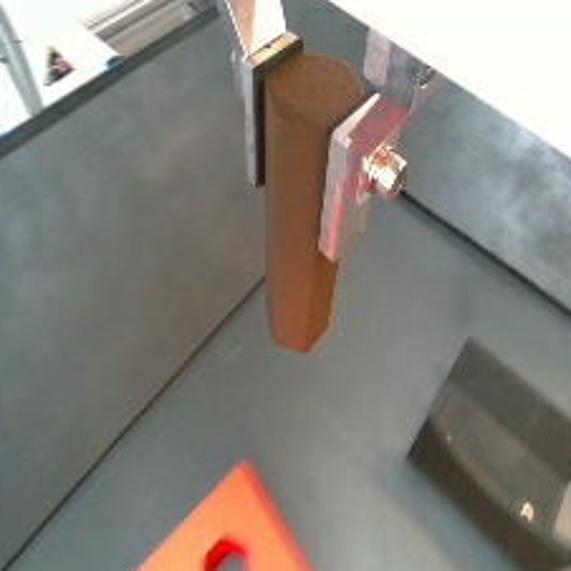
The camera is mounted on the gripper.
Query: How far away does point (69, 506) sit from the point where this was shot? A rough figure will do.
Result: 35 cm
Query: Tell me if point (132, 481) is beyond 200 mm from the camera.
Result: yes
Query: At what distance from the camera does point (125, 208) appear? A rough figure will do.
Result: 37 cm
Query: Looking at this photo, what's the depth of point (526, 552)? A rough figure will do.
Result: 31 cm
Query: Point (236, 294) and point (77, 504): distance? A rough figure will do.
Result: 21 cm
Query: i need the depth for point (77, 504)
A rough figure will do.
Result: 35 cm
